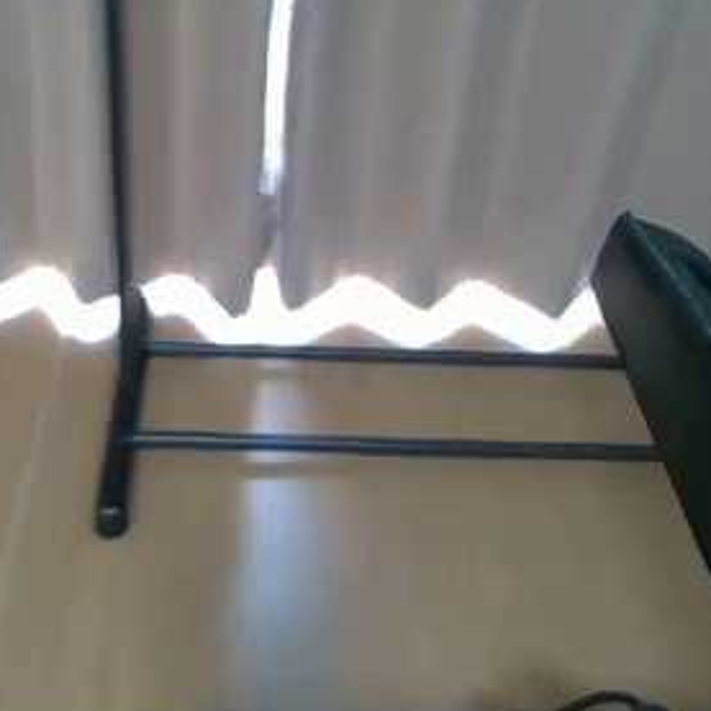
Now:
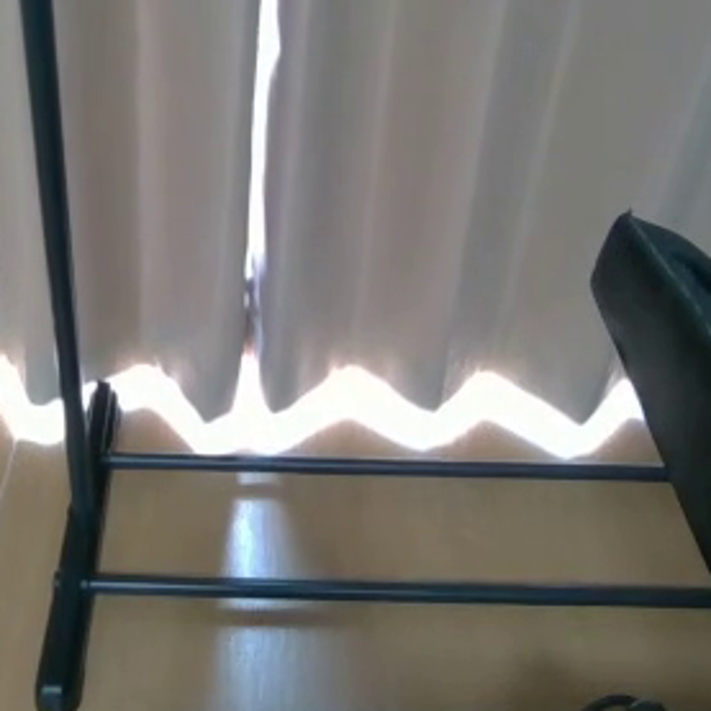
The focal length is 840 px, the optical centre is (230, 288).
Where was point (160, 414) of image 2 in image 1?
[187, 318]
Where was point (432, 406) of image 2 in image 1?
[426, 306]
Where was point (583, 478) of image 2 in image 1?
[556, 366]
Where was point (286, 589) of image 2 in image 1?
[299, 444]
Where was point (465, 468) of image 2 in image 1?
[455, 355]
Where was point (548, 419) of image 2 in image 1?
[526, 317]
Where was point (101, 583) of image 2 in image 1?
[142, 438]
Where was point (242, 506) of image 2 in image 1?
[262, 386]
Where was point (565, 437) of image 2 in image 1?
[541, 333]
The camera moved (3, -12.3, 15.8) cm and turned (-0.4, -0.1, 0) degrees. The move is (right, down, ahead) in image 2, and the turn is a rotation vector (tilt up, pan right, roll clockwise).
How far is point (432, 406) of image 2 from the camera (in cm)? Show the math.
Same point in image 1: (426, 306)
Lens distortion: small
With the camera's turn undone = (426, 306) rotated by (0.4, 0.1, 0) degrees = (428, 300)
Shift in y = 300 − 406 = -106 px
Pixels from centre = 300 − 288 = 12 px
Depth = (focal length × move down − pixels from centre × move ahead) / shift = (840 × (-12.3) − 12 × 15.8) / (-106) = (-10332 − 189.6) / (-106) = -10521.6 / (-106) = 99.3 cm
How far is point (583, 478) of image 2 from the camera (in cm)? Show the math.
Same point in image 1: (556, 366)
Lens distortion: small
With the camera's turn undone = (556, 366) rotated by (0.4, 0.1, 0) degrees = (557, 360)
Shift in y = 360 − 478 = -118 px
Pixels from centre = 360 − 288 = 72 px
Depth = (focal length × move down − pixels from centre × move ahead) / shift = (840 × (-12.3) − 72 × 15.8) / (-118) = (-10332 − 1137.6) / (-118) = -11469.6 / (-118) = 97.2 cm
